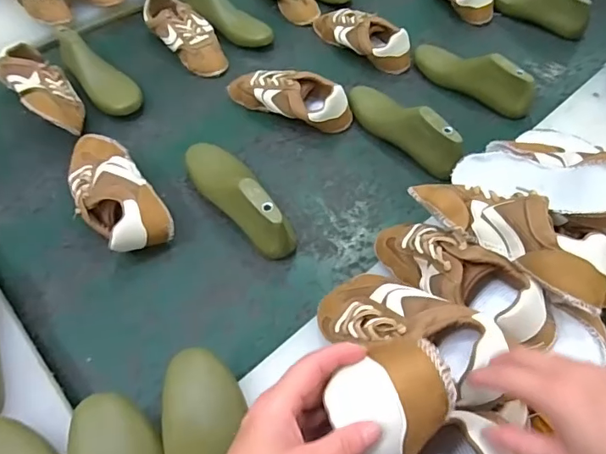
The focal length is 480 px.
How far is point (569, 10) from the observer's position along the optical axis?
958mm

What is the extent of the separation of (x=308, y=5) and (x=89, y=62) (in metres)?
0.48

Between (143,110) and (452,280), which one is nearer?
(452,280)

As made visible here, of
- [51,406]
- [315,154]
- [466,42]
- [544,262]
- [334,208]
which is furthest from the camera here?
[466,42]

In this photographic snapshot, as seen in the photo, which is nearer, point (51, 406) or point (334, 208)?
point (51, 406)

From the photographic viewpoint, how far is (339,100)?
811mm

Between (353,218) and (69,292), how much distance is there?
1.368 feet

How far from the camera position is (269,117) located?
34.89 inches

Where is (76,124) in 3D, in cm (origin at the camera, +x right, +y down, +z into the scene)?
(-37.9, -17.5, 84.0)

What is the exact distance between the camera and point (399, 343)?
324 millimetres

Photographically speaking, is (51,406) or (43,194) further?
(43,194)

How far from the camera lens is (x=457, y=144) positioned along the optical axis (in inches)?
28.07

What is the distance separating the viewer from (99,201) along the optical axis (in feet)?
2.31

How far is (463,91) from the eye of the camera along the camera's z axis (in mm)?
875

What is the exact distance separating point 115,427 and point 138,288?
0.733ft

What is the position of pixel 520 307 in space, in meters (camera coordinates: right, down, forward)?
(0.217, 0.080, 0.459)

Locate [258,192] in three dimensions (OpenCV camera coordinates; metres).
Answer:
(-0.059, -0.048, 0.667)

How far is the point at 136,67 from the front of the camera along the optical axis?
98.4cm

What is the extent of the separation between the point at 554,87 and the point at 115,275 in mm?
873

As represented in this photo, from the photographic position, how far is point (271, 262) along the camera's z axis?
696 mm

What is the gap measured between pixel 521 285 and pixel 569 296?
0.171ft

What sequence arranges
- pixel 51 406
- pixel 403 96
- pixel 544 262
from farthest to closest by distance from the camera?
pixel 403 96 → pixel 51 406 → pixel 544 262

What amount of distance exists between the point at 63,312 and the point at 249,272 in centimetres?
25.1
